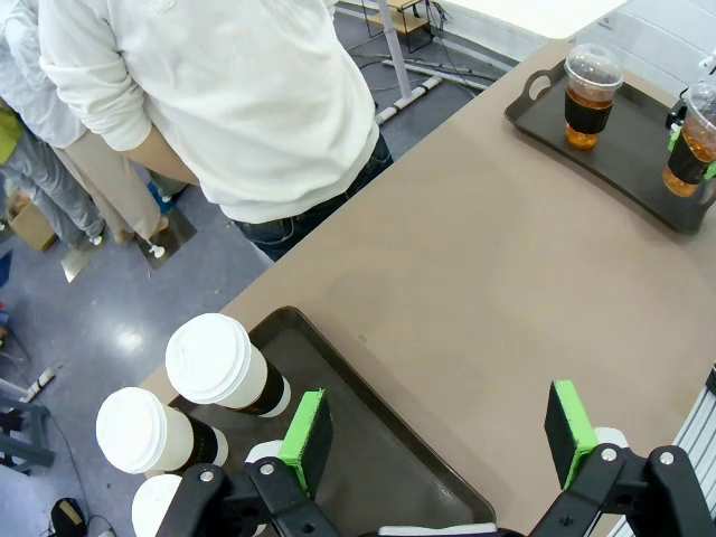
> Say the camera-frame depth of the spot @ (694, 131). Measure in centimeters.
About 33.8 centimetres.
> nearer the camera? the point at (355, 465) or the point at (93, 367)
The point at (355, 465).
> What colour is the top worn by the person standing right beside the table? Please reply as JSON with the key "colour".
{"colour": "white"}
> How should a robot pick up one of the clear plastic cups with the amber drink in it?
Grip it gently around the dark sleeve and keep it upright so the thin plastic doesn't buckle or spill.
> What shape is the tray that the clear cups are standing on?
Rectangular with rounded corners
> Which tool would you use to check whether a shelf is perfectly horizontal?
A spirit level
